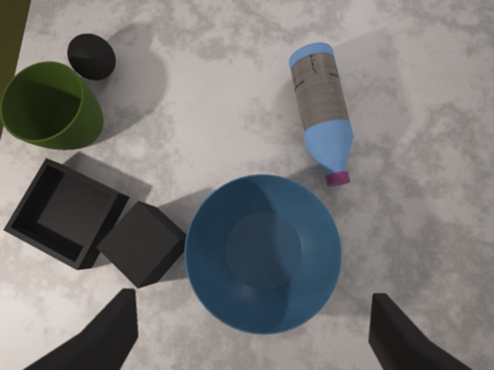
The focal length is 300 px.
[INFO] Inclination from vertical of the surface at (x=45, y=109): 19 degrees
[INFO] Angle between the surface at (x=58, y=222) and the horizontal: 0 degrees
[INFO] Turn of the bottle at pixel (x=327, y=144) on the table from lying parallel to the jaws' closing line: 80 degrees
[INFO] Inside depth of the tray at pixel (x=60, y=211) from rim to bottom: 2.6 cm
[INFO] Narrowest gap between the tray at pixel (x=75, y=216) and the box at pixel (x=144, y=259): 2.4 cm
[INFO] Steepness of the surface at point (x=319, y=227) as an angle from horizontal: 61 degrees
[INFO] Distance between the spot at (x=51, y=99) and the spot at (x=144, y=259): 30.4 cm
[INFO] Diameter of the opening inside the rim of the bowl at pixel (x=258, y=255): 17.5 cm
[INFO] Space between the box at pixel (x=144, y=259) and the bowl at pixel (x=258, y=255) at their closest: 1.0 cm
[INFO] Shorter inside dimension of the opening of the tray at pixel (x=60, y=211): 9.9 cm
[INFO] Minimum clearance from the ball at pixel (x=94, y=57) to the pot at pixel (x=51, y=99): 1.2 cm
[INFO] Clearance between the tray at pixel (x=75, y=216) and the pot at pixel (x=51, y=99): 1.4 cm
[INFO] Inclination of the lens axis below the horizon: 78 degrees
